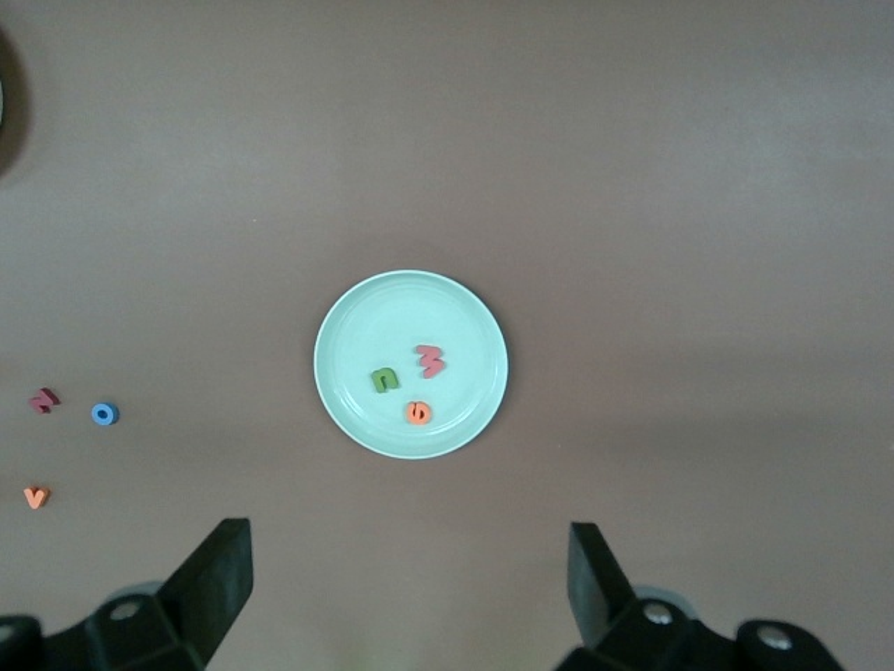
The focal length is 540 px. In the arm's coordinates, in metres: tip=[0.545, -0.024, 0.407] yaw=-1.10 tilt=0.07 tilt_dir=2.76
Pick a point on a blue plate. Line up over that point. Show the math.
Blue plate: pixel (398, 311)
Where the gripper would land: (456, 332)
Offset right in the picture: about -0.059 m
Offset up in the picture: about 0.023 m
Picture right, in the arm's axes = (cos(yaw), sin(yaw)) = (cos(-1.10), sin(-1.10)) = (0.454, -0.891)
Picture up, in the arm's axes = (-sin(yaw), cos(yaw)) = (0.891, 0.454)
Move = offset right * picture right + offset up * picture up = -0.059 * (0.454, -0.891) + 0.023 * (0.891, 0.454) = (-0.006, 0.063) m
Target = tip + move = (0.545, -0.024) + (-0.006, 0.063) = (0.539, 0.039) m
Distance to move = sqrt((-0.006)^2 + 0.063^2) = 0.063 m
Lined up to begin with (within 0.02 m)? 0.063 >= 0.02, so no
